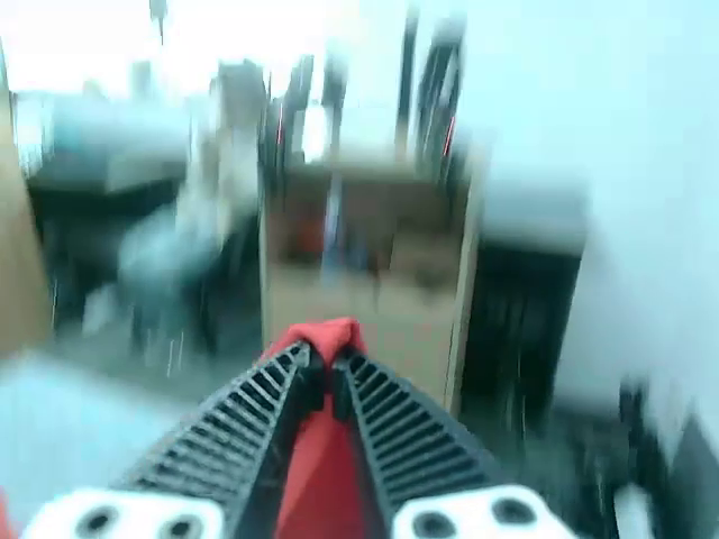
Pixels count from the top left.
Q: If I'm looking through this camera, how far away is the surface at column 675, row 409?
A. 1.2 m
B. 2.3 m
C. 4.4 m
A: A. 1.2 m
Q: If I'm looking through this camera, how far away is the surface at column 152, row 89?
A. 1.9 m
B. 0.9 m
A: A. 1.9 m
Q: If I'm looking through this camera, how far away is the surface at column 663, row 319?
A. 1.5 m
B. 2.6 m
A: A. 1.5 m
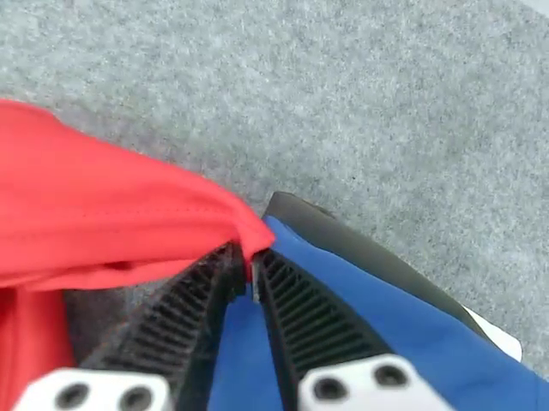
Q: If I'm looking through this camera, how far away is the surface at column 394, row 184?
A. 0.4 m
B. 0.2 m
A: B. 0.2 m
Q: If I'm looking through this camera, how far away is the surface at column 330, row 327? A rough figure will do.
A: 0.1 m
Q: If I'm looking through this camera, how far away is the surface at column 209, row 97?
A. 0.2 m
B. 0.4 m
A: A. 0.2 m
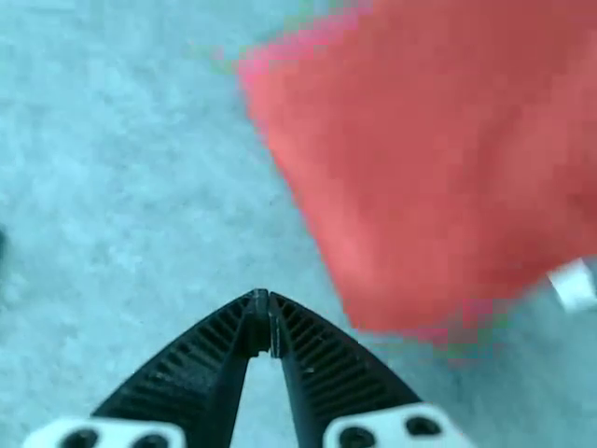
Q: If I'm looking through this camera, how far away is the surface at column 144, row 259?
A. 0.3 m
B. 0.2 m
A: B. 0.2 m
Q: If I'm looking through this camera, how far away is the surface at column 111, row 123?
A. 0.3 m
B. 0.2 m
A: B. 0.2 m
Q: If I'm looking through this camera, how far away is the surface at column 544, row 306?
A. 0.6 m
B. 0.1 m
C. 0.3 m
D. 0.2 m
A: D. 0.2 m
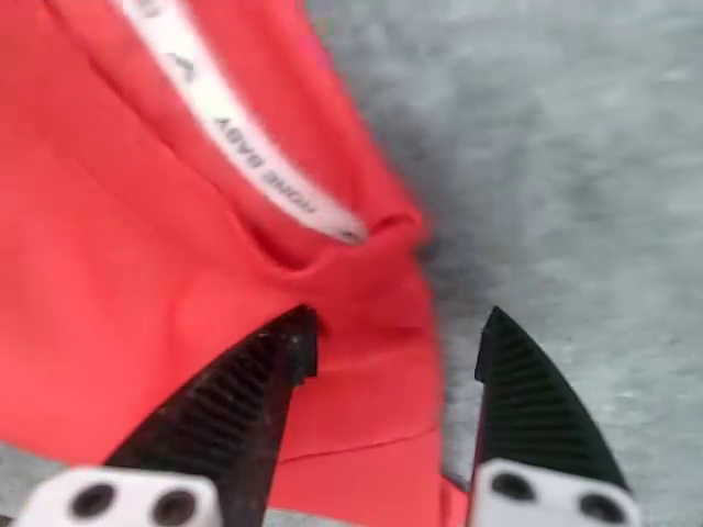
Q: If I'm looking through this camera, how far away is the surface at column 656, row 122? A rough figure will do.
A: 0.1 m
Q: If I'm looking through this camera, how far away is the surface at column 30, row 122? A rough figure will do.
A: 0.1 m
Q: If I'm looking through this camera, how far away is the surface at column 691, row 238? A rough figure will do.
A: 0.1 m
